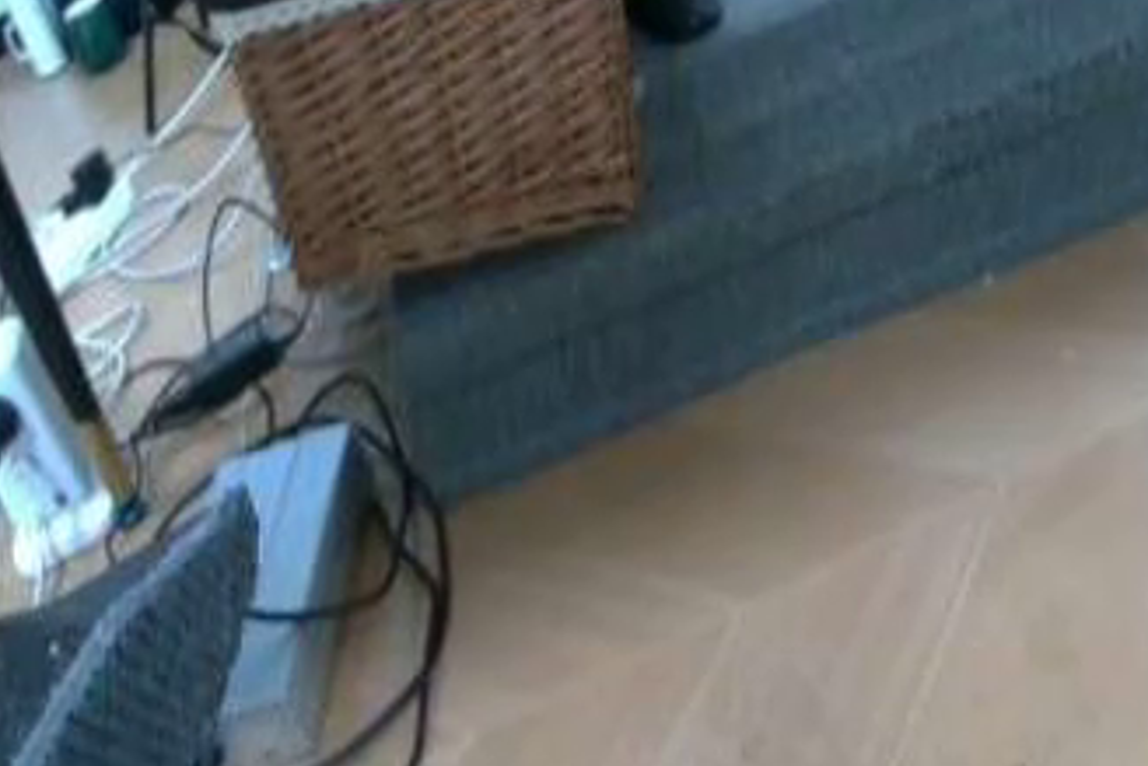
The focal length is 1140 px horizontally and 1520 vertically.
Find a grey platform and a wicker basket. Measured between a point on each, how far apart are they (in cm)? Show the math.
Grey platform: at (925, 103), depth ~ 91.8 cm
Wicker basket: at (442, 103), depth ~ 86.5 cm
Difference across the image ~ 38.3 cm
Depth difference = 91.8 - 86.5 = 5.3 cm
Straight-line distance = sqrt(difference across the image**2 + depth difference**2) = sqrt(38.3**2 + 5.3**2) = 38.7 cm
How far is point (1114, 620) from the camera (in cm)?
69.5
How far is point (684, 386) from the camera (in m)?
0.94
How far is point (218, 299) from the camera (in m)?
1.33
